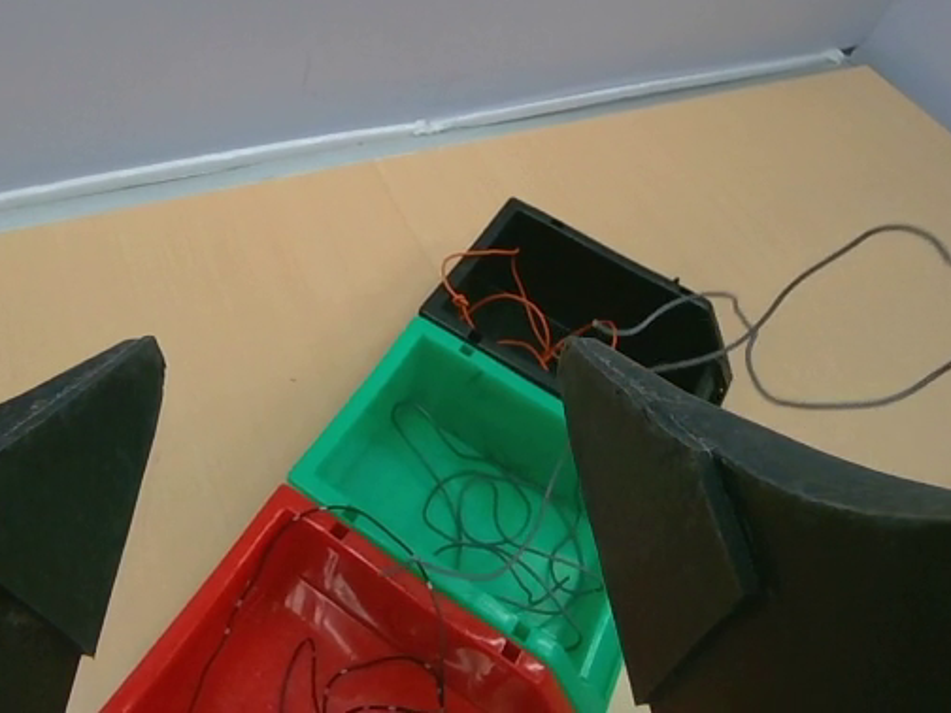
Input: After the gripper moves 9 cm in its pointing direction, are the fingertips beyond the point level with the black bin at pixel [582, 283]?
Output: No
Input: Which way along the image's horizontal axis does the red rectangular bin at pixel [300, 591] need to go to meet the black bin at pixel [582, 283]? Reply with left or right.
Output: Right
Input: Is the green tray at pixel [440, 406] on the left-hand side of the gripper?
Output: No
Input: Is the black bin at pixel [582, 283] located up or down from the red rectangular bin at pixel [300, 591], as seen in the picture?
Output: Up
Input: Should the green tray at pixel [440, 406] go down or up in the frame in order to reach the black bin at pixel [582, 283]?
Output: Up
